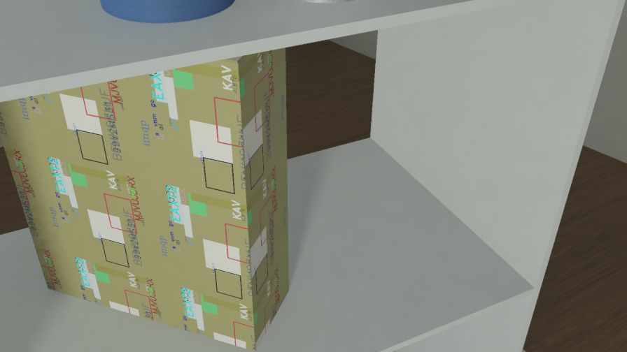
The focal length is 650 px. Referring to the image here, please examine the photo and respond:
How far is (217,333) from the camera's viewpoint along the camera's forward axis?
1.362 ft

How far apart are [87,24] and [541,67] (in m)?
0.271

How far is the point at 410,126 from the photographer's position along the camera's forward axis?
0.558 metres

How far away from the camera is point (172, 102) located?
1.061ft

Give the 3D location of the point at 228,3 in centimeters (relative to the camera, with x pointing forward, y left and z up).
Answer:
(28.4, 3.7, 7.6)

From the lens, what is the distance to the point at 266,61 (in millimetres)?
330

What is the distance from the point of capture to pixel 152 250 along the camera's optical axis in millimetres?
392

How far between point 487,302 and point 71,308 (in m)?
0.286

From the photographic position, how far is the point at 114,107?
1.113 feet

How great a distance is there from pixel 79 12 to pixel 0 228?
2.491 metres

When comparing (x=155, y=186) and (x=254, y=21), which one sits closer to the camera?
(x=254, y=21)

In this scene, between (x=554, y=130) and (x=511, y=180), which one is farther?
(x=511, y=180)

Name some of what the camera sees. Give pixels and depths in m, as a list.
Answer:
- box (162, 193): 0.362 m

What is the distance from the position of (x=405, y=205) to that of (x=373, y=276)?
0.091 metres

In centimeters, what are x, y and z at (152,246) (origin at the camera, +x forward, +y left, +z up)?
(39.0, 9.7, -4.3)

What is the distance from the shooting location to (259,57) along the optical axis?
319 mm

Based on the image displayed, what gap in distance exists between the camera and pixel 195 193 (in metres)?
0.353

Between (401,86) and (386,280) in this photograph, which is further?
(401,86)
